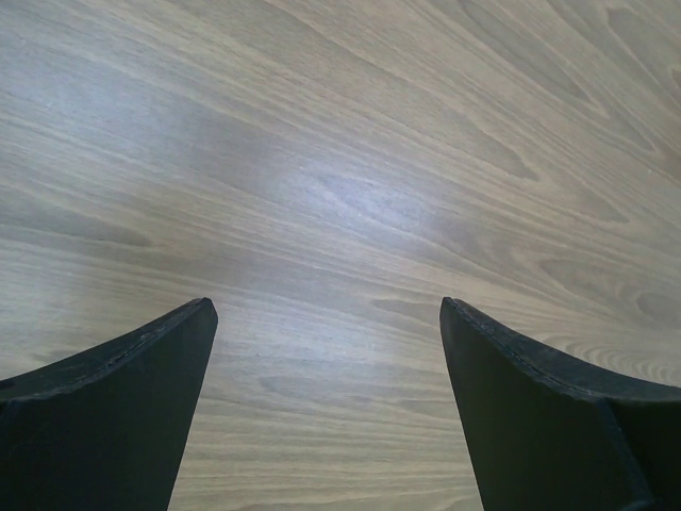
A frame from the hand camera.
Guess how far the spot at pixel 619,267 is from the lens. No need to be exact.
=> 41 centimetres
Given the spot at pixel 242,155 and the spot at pixel 316,385, return the one closer to the camera.
=> The spot at pixel 242,155
distance camera the spot at pixel 306,428
No need to be exact.
=> 29 centimetres
How far away does the spot at pixel 363,412 sit from the point where this was shot? No need to be exact.
=> 31 centimetres
depth of the spot at pixel 498,27
No need to be exact.
=> 30 centimetres
Measure the straight-line distance from the spot at pixel 363,412 to the spot at pixel 242,155. No need to be exact.
=> 20 centimetres
distance from camera to the spot at pixel 468,220? No need to be exact.
=> 32 centimetres
dist the spot at pixel 468,220 to the spot at pixel 498,27? No need to be exact.
=> 14 centimetres
